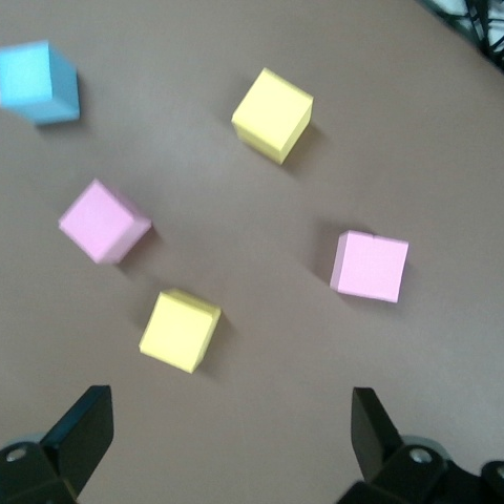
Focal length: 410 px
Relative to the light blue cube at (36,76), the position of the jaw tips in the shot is lower.
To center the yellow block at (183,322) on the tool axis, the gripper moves 2.6 inches left and 1.2 inches down.
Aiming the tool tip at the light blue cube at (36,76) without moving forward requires 9.0 inches left and 9.1 inches up.
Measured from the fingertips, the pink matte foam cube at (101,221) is 12.8 inches away.
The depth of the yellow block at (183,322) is 16.6 inches.
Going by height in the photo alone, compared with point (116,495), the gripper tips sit higher.
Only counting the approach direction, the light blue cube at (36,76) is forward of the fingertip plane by 11.5 inches.
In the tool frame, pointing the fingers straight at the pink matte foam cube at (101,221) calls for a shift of 6.1 inches left and 3.0 inches up.
